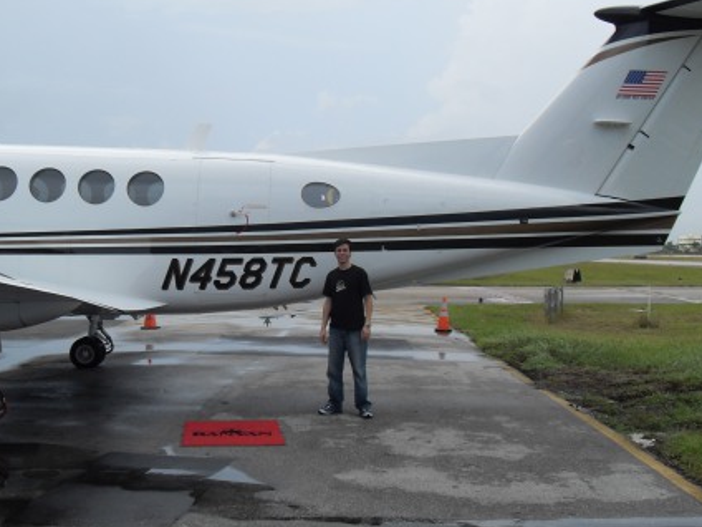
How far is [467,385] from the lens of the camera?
1053 cm

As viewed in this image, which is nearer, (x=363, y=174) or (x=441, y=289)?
(x=363, y=174)

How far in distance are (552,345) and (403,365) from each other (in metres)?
2.99

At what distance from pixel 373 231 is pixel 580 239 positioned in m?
2.45

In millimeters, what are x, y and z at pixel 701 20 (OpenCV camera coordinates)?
(3918, -2715, 8486)

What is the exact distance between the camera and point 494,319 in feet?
64.8

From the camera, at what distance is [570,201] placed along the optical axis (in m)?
8.89

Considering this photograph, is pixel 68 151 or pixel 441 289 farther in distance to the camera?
pixel 441 289

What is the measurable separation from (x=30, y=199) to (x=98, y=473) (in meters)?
3.82

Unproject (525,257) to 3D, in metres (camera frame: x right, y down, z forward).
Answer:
(2.09, -0.07, 9.02)

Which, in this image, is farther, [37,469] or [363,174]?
[363,174]

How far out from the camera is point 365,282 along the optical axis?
8.53 metres

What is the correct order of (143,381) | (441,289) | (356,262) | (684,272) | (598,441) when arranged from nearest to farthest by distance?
(598,441) < (356,262) < (143,381) < (441,289) < (684,272)

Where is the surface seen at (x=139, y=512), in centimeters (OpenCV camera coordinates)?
(-150, 177, 527)

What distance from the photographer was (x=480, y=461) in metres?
6.73

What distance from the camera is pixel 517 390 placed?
10170mm

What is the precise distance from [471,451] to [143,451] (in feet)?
10.1

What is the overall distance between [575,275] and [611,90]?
24648 millimetres

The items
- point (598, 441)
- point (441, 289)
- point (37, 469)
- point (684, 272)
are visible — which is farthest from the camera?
point (684, 272)

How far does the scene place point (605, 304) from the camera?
24.3 metres

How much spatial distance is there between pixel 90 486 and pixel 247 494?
1277mm

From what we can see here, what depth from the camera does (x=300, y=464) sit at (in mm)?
6561

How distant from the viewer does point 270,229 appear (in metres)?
8.83
